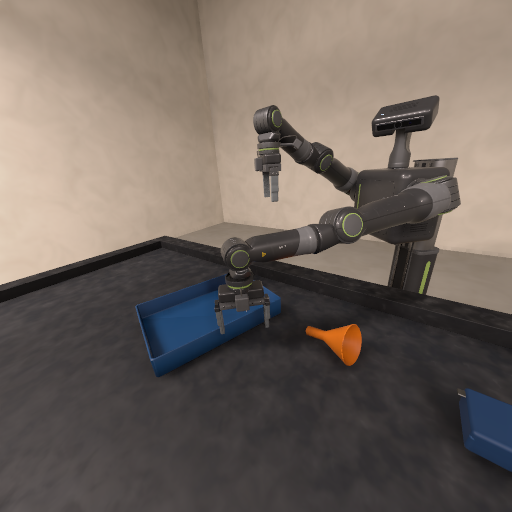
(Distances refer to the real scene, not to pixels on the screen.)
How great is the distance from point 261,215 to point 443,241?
329.2 cm

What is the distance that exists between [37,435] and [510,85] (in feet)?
14.32

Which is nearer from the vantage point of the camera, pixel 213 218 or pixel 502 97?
pixel 502 97

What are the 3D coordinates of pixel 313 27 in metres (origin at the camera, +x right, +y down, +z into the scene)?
(0.864, -3.434, 3.180)

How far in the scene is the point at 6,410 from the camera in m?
0.46

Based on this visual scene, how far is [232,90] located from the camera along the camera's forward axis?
430.7 cm

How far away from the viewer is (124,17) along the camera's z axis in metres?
3.26

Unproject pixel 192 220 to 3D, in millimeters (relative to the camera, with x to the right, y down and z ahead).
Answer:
(-1482, -828, 4938)

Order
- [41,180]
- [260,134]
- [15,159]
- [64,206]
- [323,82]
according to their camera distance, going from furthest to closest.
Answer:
[323,82]
[64,206]
[41,180]
[15,159]
[260,134]

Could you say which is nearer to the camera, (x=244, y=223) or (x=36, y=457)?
(x=36, y=457)

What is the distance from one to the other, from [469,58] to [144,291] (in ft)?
13.43

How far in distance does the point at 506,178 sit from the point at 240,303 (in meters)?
3.86

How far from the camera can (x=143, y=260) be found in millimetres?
1236

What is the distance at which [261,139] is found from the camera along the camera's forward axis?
62.3 cm

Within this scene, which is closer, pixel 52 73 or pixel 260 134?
pixel 260 134

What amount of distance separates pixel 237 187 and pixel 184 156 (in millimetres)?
1313

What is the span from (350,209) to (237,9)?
5.33m

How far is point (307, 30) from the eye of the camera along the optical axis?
3.24 meters

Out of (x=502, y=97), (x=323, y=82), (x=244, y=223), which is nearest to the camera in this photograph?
(x=502, y=97)

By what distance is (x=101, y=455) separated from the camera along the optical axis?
1.239 feet

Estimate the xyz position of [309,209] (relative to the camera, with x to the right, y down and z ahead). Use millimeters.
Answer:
(1061, -922, 4198)

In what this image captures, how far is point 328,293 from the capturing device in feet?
2.56

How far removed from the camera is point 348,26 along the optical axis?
2.95 m
